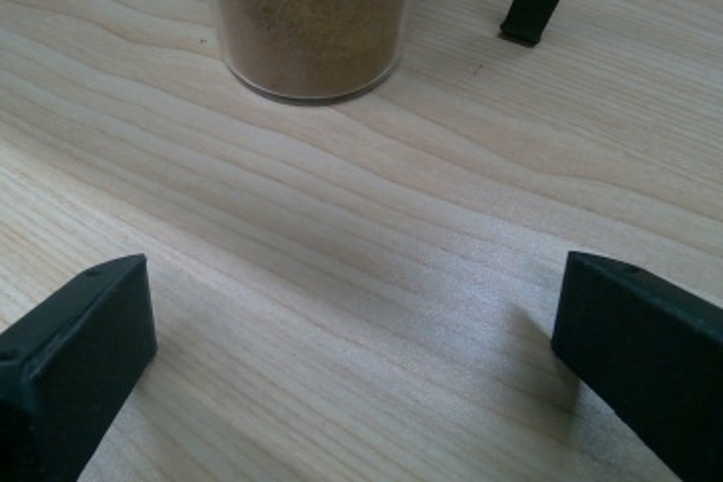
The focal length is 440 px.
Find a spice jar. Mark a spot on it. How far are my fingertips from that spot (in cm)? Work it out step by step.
Where the fingertips would meet: pixel (347, 275), depth ≈ 11.2 cm
Spice jar: pixel (312, 47), depth ≈ 9.9 cm
Forward = object depth - fingertip depth = 9.9 - 11.2 = -1.3 cm
Right of the fingertips ≈ -0.9 cm
Down from the fingertips ≈ -5.3 cm
Total distance = sqrt(forward^2 + right^2 + down^2) = sqrt((-1.3)^2 + (-0.9)^2 + (-5.3)^2) = 5.5 cm
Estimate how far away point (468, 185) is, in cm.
10.1
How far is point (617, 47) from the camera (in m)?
0.123
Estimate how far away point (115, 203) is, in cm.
10.1
